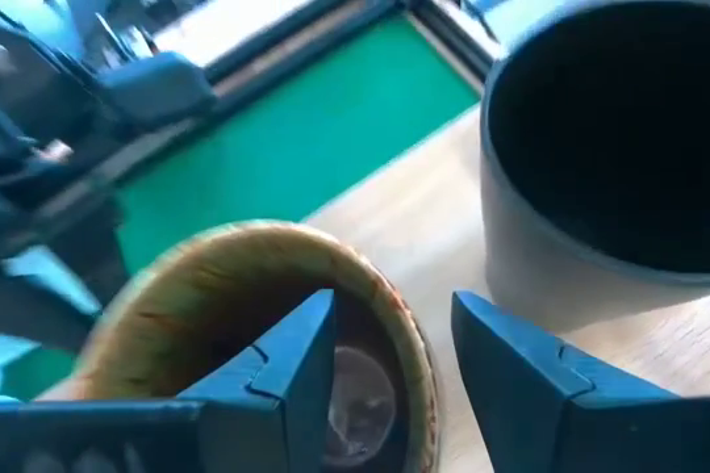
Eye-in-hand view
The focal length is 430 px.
Operator: To line the hand up with the cup seen at 150,326, how far left or right, and how far up or down?
Robot: 7.5 cm to the left; 1.4 cm down
Operator: From the camera, how far is the cup seen at 150,326?
Robot: 12.7 cm
